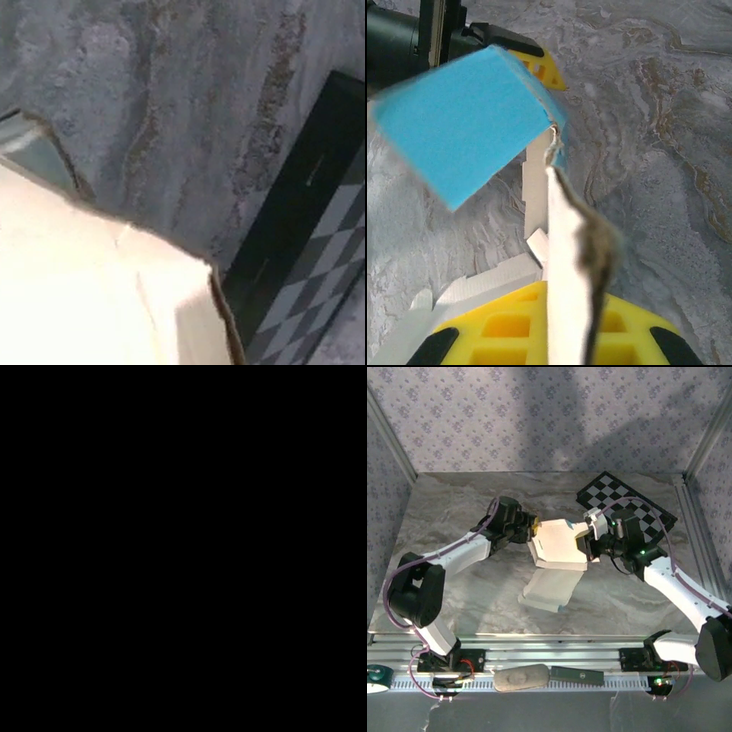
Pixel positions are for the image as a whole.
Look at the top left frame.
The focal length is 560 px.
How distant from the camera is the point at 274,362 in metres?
0.456

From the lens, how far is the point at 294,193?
0.358 meters

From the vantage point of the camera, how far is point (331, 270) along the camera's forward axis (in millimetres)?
430

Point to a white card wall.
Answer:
(201, 345)

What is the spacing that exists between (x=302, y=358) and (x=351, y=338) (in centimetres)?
26.4

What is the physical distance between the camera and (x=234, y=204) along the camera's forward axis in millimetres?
344

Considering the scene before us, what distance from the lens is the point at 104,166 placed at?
0.241 metres

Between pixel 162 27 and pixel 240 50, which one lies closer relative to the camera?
pixel 162 27

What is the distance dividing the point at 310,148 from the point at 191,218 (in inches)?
3.67

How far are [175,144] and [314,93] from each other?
0.117 m

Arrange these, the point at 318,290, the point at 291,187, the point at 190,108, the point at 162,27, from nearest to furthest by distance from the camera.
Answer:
the point at 162,27
the point at 190,108
the point at 291,187
the point at 318,290

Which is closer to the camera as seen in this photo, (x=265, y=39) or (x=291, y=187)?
(x=265, y=39)

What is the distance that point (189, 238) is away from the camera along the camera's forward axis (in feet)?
1.068

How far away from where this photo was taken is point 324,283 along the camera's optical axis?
1.434 feet

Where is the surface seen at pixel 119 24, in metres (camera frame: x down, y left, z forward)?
(-0.056, 0.022, 0.205)

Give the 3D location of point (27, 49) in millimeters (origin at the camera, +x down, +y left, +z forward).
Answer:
(-42, 48, 184)

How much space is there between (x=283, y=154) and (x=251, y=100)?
0.229 ft

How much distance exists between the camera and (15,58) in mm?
183
